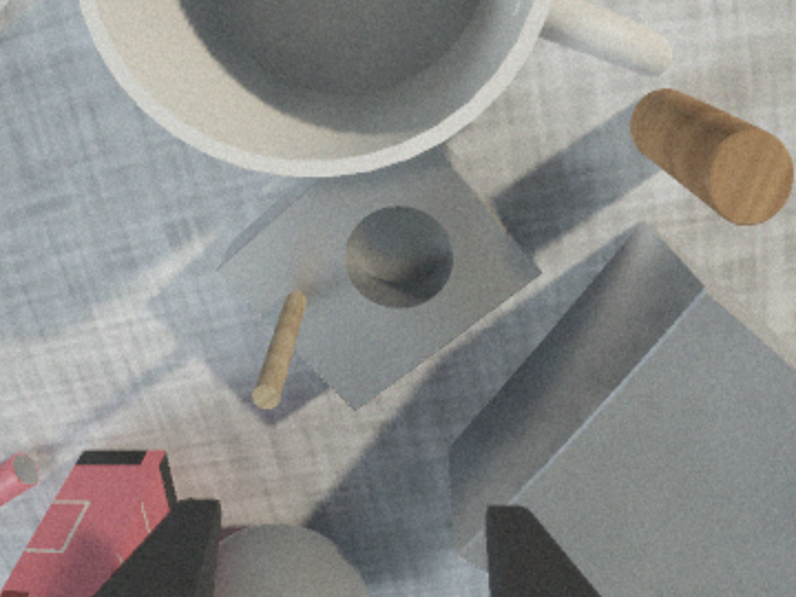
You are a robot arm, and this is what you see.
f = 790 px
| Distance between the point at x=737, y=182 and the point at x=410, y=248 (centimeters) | 10.1 |
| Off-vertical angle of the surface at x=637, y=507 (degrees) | 90 |
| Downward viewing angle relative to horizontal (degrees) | 67 |
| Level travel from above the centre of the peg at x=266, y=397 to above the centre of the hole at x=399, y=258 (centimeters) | 3.2 |
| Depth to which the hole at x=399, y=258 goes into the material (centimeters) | 2.0 |
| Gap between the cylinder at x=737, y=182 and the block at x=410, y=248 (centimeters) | 4.5 |
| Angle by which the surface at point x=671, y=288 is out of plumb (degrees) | 0 |
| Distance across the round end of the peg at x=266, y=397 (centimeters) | 0.6 |
